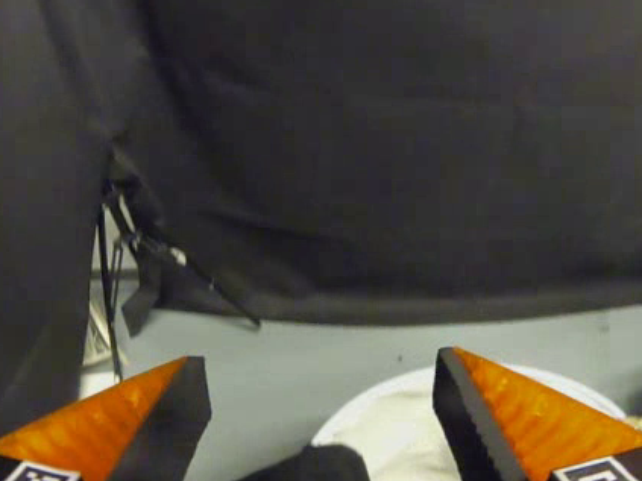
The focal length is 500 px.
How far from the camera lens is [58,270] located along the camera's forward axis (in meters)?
0.885

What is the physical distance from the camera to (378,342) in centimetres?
130.6

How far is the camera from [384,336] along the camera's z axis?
1.319 metres

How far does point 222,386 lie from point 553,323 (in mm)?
939

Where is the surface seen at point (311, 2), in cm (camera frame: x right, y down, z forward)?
(-1.5, -42.8, 68.6)

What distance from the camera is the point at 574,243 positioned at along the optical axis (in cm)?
112.5

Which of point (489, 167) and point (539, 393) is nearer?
point (539, 393)

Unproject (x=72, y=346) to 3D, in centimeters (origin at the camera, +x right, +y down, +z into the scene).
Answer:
(-55.2, 29.8, 97.8)

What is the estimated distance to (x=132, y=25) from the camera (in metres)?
0.719

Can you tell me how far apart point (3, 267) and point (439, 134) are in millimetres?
855

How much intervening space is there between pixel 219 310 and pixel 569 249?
0.961 m

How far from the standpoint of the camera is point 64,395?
0.966 metres

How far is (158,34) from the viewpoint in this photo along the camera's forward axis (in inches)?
28.95

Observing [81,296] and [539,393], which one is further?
[81,296]

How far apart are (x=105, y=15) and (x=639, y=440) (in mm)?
886

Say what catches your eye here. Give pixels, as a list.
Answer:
- white laundry hamper [395,425]

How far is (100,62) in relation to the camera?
0.739 metres

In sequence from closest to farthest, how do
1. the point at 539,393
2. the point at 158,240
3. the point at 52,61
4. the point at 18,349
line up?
the point at 539,393
the point at 52,61
the point at 18,349
the point at 158,240
